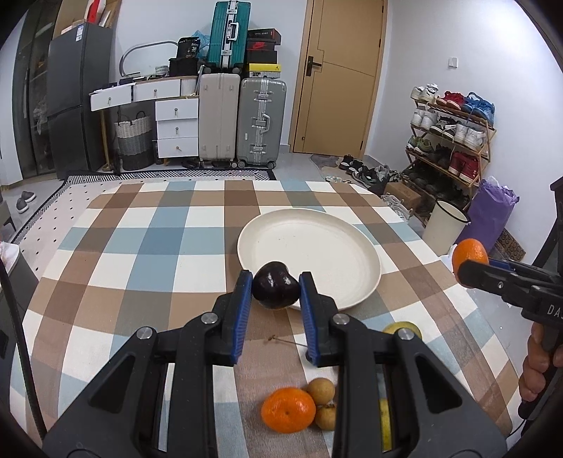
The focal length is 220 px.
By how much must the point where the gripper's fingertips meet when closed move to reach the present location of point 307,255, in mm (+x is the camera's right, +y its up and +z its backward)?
(58, -28, -263)

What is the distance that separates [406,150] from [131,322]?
7.462ft

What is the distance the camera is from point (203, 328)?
0.071 meters

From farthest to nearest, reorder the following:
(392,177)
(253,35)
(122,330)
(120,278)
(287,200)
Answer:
(392,177), (253,35), (287,200), (120,278), (122,330)

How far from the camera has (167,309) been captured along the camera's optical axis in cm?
25.8

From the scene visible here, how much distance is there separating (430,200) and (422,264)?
1.604 meters

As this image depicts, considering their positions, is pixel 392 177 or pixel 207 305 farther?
pixel 392 177

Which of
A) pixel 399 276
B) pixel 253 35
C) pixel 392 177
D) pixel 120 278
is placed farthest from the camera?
pixel 392 177

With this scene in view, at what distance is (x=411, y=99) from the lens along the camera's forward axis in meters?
1.828

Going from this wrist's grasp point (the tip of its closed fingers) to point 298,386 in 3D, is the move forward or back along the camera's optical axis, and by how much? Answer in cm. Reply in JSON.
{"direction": "forward", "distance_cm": 6.6}

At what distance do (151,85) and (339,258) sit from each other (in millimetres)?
2117

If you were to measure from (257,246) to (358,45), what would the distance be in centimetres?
291.2

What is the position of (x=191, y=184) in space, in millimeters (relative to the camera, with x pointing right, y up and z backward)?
(-237, 105, -574)

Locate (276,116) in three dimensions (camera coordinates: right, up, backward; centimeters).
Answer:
(0.8, 94.6, -179.1)

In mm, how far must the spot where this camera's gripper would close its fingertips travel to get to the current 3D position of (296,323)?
179

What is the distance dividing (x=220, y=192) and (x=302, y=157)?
2.275 metres

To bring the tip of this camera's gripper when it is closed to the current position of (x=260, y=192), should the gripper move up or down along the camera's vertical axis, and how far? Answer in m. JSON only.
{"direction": "up", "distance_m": 0.112}

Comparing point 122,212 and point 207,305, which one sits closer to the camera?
point 207,305

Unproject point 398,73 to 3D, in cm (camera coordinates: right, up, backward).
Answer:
(153.5, 184.5, -191.7)

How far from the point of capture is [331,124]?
252.8cm

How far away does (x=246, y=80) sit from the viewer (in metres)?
1.590

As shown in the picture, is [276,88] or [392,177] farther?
[392,177]

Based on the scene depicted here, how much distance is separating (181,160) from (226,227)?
1.926 meters

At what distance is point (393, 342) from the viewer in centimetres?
6.4

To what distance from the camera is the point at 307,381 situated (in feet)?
0.665

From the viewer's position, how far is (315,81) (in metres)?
2.174

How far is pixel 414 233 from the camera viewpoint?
0.499 m
